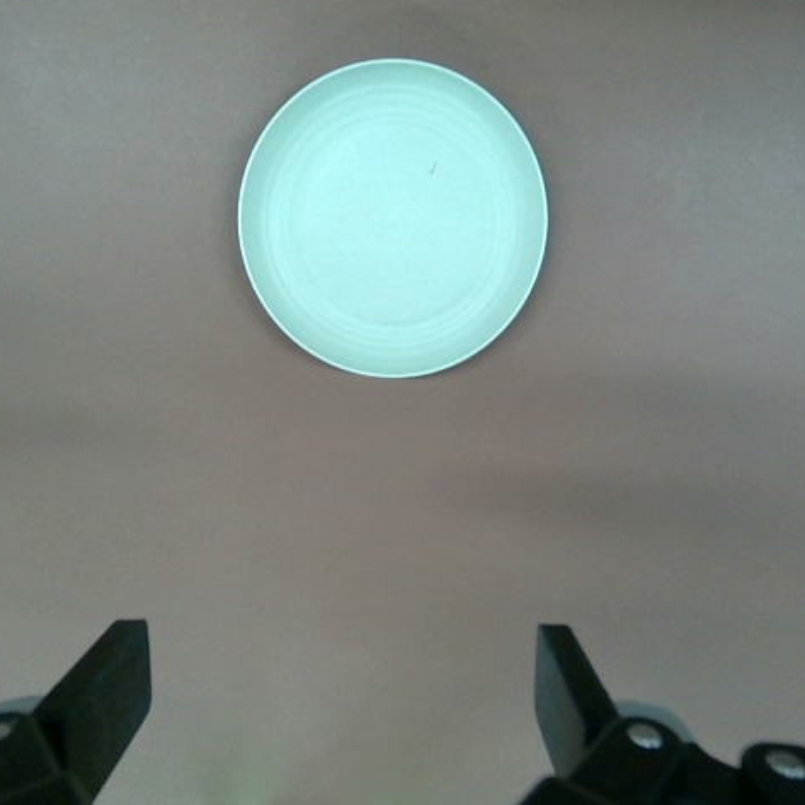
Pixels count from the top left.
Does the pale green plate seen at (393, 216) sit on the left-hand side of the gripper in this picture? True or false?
False.
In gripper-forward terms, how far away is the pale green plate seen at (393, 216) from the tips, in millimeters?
357 millimeters.
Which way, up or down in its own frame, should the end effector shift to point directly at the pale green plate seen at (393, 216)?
Up.
